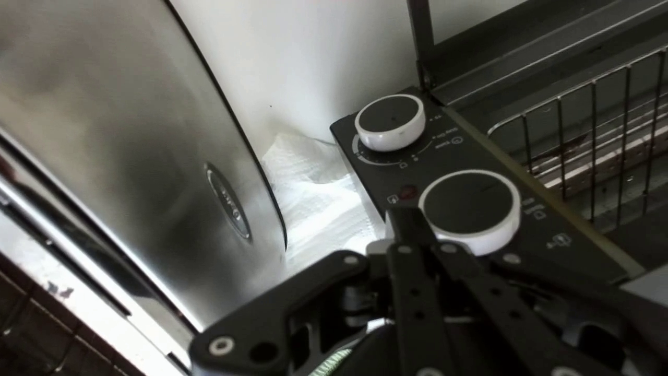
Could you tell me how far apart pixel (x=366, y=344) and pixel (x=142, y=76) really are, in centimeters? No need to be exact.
13 centimeters
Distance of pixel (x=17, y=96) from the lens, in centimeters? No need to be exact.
9 centimeters
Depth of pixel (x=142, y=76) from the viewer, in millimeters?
149 millimeters
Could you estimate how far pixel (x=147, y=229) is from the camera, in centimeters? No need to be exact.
12 centimeters
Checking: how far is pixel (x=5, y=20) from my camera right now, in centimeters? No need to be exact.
10 centimeters
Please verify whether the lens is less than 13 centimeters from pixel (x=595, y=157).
Nope
